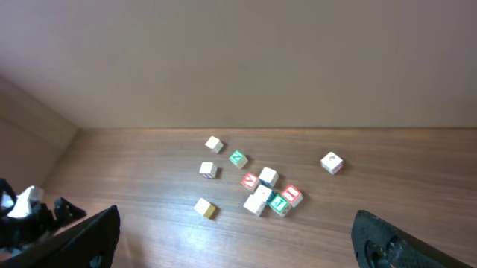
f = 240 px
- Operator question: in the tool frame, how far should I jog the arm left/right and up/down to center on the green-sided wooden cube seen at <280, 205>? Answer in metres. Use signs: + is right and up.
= +0.087, -0.265
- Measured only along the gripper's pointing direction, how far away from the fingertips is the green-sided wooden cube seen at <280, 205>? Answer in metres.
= 0.312
